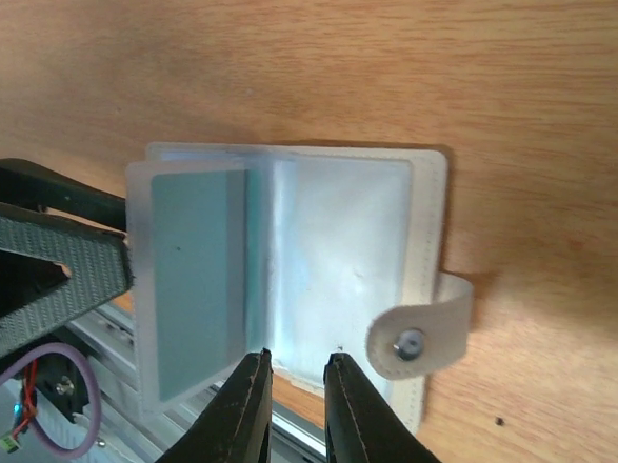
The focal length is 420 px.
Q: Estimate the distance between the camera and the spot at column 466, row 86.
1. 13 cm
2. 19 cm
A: 1
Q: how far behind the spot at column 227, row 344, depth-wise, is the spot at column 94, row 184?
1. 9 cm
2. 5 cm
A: 1
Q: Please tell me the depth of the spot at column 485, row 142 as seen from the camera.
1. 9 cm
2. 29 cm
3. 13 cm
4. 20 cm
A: 3
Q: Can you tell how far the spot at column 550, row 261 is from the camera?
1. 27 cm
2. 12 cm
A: 2
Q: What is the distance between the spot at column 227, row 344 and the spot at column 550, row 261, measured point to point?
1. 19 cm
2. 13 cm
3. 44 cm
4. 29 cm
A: 2
